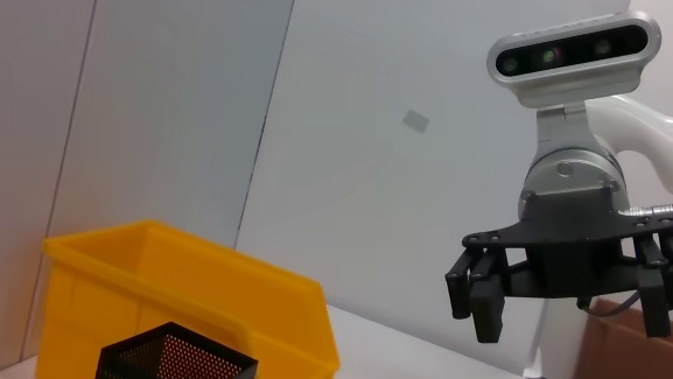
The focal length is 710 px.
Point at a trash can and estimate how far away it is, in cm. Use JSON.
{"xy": [186, 322], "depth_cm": 50.4}
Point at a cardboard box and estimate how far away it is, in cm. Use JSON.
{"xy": [628, 372], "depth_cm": 163.3}
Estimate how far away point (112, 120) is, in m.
0.627
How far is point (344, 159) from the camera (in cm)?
91.8
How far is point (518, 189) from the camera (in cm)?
85.1
